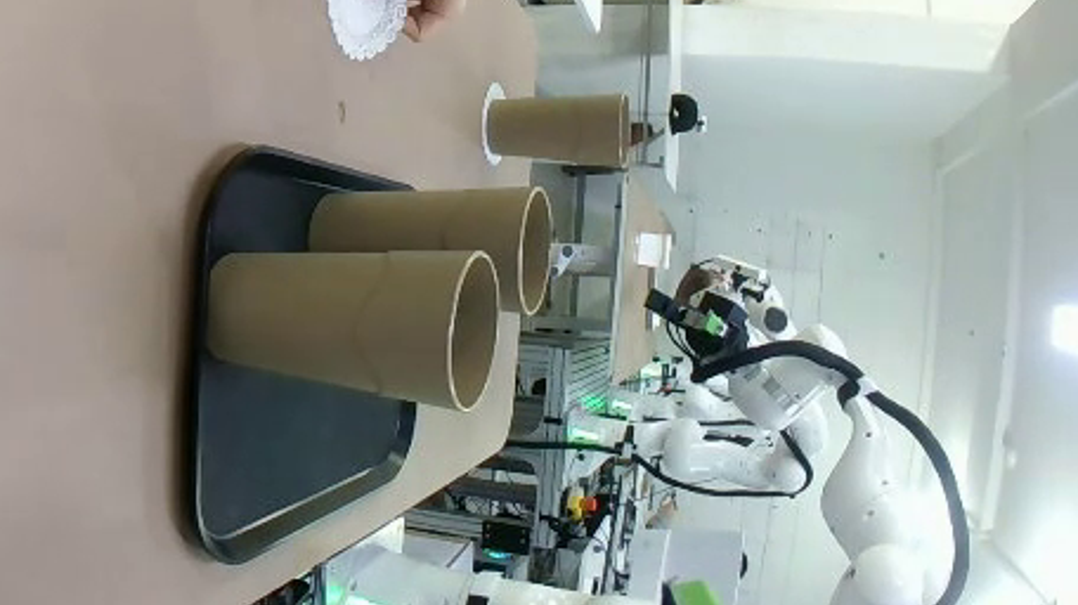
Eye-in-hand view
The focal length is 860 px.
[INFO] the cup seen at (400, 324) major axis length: 16.8 centimetres
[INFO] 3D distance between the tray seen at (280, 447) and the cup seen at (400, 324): 20.6 centimetres
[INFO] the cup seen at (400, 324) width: 7.2 centimetres
